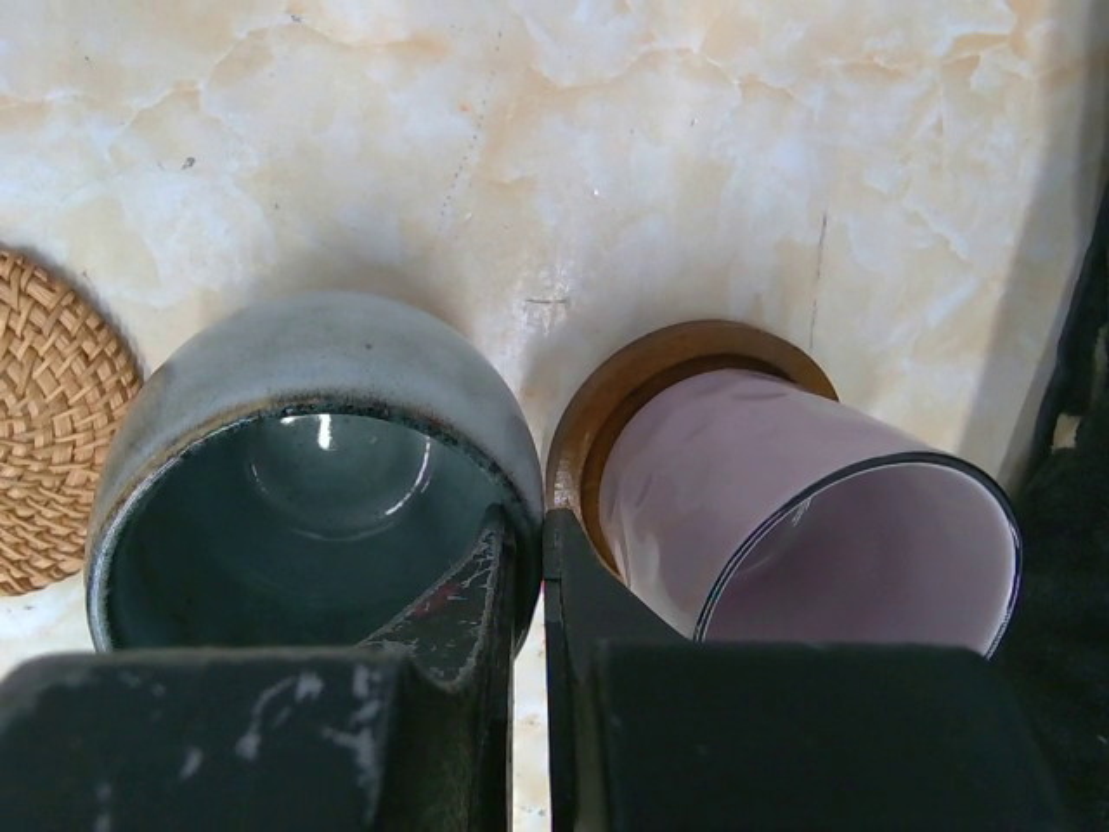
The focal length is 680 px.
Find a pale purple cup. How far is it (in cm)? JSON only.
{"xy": [771, 515], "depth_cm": 14.1}
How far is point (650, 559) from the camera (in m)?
0.176
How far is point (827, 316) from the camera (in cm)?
23.6
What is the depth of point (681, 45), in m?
0.195
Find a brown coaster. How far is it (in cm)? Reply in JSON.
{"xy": [71, 380], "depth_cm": 18.3}
